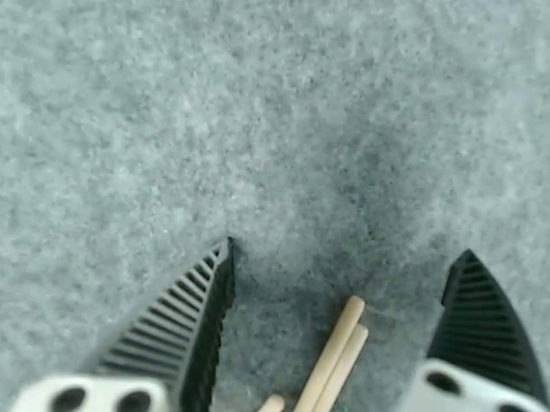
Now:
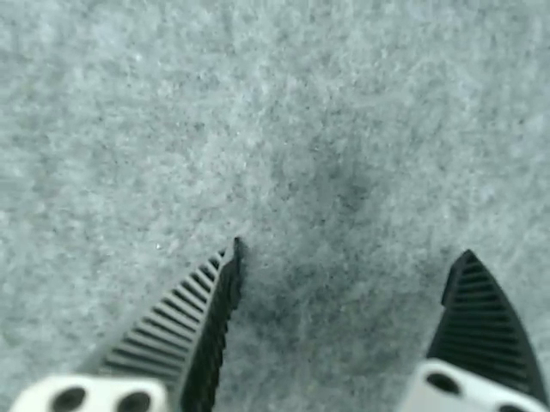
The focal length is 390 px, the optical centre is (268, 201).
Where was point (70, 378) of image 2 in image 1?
on the gripper
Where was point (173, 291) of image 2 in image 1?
on the gripper
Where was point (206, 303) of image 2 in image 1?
on the gripper
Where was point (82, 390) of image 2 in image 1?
on the gripper
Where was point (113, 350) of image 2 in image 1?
on the gripper
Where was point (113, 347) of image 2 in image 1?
on the gripper
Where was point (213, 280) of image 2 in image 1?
on the gripper
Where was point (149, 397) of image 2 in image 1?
on the gripper
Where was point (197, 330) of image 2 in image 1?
on the gripper
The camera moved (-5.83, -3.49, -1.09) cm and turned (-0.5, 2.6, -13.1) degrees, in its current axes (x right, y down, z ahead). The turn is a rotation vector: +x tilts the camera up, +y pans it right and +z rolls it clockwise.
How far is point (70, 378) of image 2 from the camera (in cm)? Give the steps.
Same point in image 1: it moves with the camera, so can't triangulate
Depth ≈ 7.3 cm
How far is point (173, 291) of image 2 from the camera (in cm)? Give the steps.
Same point in image 1: it moves with the camera, so can't triangulate
Depth ≈ 10.3 cm
